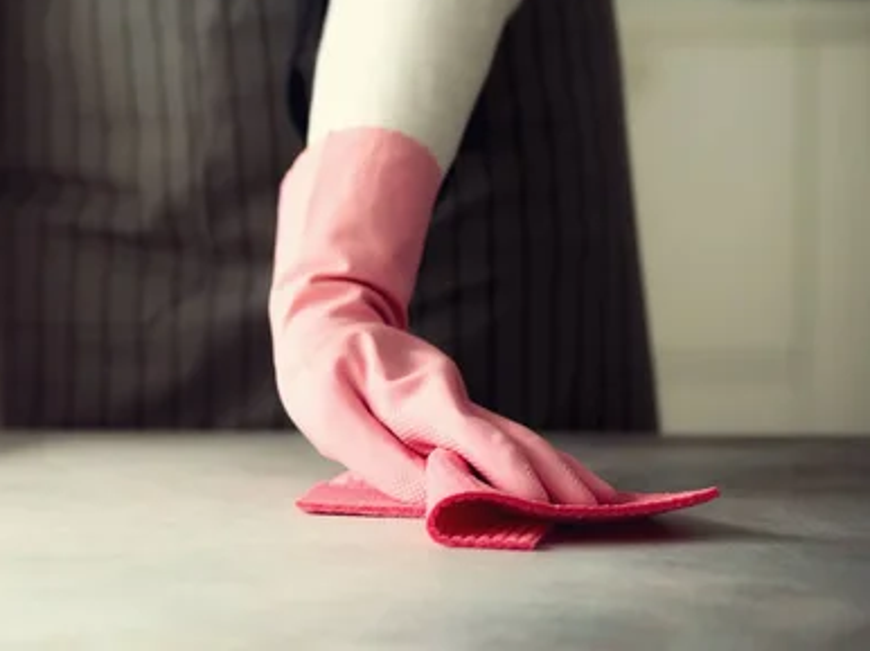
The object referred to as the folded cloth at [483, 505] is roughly 0.2m long.
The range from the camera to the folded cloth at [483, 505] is 1.8m.
